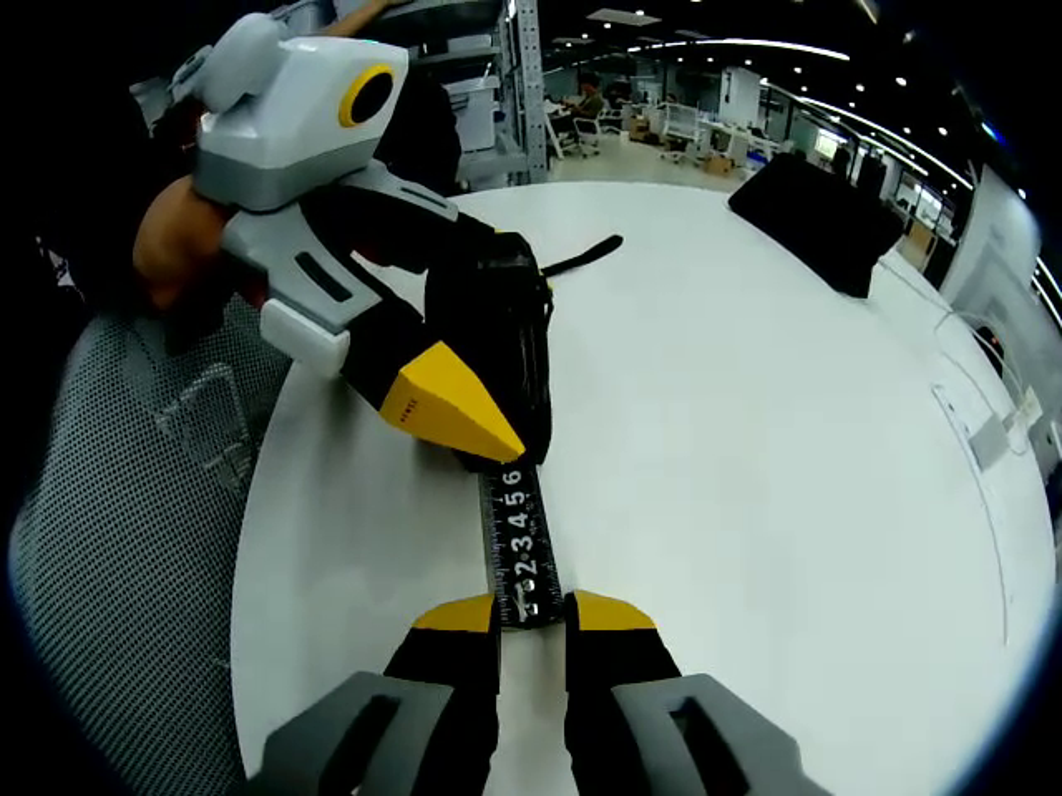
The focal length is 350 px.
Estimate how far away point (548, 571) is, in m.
0.111
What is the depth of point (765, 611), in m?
0.109
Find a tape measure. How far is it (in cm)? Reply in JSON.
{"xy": [525, 579], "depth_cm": 10.9}
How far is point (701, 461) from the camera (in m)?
0.153
